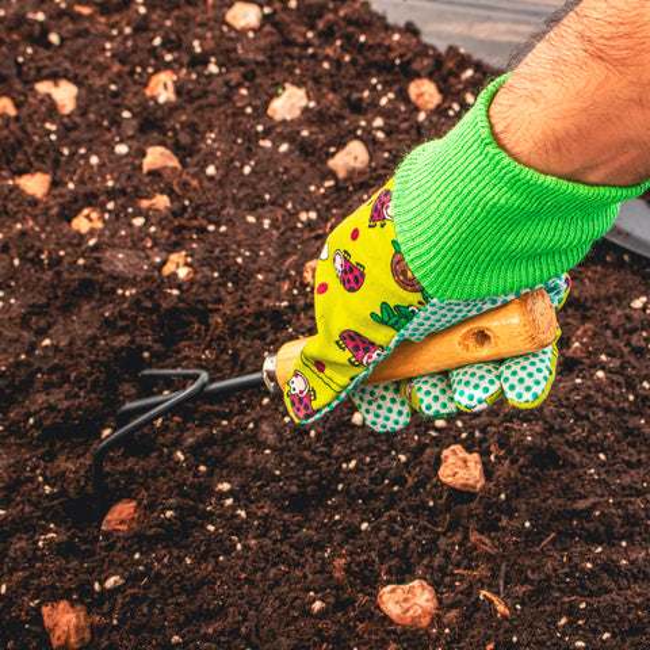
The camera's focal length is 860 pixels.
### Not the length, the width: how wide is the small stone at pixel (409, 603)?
2.5 centimetres

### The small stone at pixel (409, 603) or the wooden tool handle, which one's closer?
The wooden tool handle

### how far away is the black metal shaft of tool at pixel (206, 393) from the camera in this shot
45.4 centimetres

